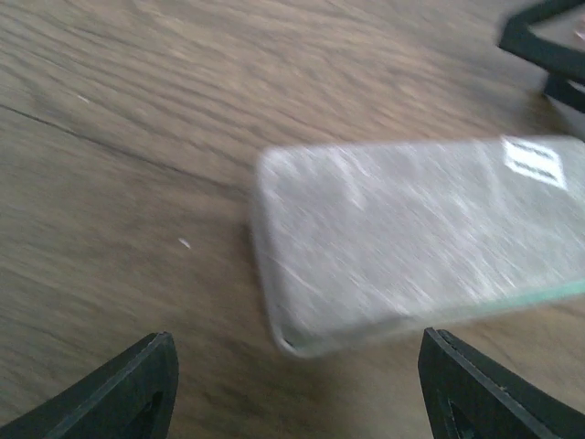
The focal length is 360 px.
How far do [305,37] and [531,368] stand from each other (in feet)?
0.669

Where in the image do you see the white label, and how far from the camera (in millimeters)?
(533, 162), 149 millimeters

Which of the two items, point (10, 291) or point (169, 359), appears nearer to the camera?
point (169, 359)

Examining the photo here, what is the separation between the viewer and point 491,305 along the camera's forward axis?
0.395 feet

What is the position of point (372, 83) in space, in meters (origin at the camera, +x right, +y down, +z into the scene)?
(0.044, -0.080, 0.207)

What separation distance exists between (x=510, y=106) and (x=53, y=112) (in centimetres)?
25.4

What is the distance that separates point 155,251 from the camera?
0.132 meters

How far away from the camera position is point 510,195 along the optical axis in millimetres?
137

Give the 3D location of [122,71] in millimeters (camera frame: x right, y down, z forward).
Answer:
(-83, -72, 169)

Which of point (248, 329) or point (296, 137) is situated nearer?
point (248, 329)

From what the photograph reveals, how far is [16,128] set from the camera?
0.468ft

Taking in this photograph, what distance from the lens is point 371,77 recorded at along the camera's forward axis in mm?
209

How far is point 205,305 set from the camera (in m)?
0.127

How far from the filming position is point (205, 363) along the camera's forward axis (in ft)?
0.388

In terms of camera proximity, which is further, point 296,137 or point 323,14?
point 323,14

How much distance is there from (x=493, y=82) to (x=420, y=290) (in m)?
0.194

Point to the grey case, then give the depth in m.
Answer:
[411, 247], 0.116 m

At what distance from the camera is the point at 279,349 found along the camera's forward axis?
0.126 meters

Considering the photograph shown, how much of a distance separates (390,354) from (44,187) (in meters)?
0.145
